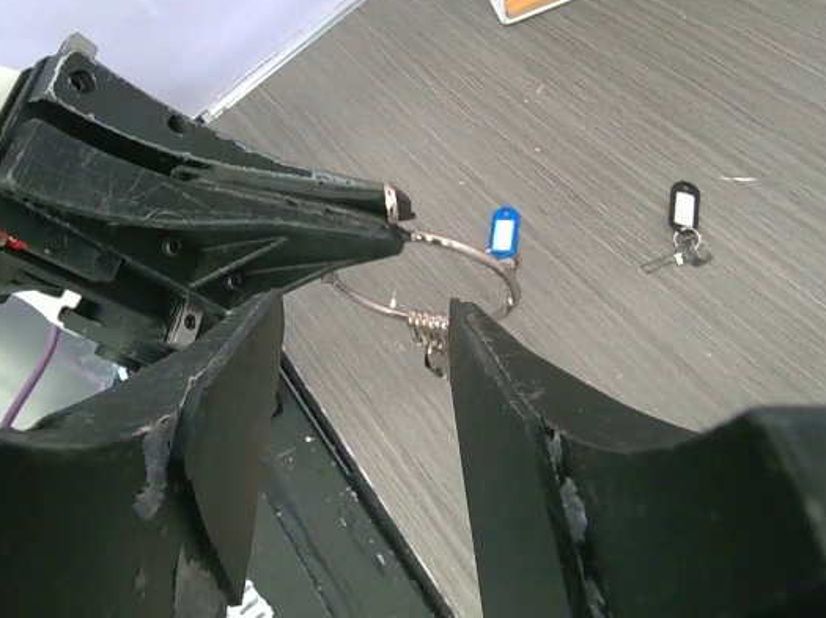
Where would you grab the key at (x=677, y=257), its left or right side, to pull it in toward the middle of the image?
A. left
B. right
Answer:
A
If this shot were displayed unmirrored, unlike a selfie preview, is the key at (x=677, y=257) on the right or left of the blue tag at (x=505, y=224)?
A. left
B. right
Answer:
B
